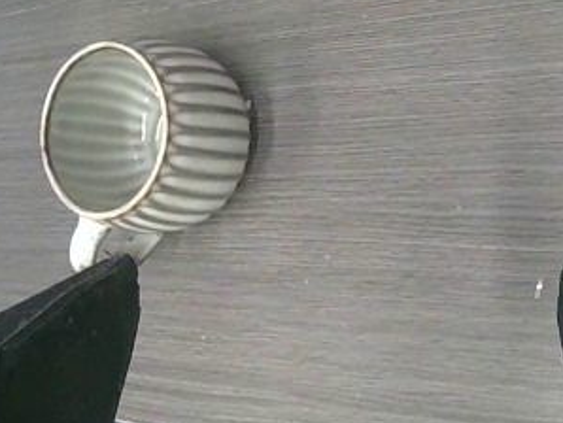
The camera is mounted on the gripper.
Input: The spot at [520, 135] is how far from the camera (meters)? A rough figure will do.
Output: Looks like 0.34 meters.
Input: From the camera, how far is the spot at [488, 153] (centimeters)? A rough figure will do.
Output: 34 centimeters or so.
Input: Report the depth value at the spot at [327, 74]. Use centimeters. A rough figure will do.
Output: 39 centimeters or so.
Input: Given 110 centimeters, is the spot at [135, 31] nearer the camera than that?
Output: yes
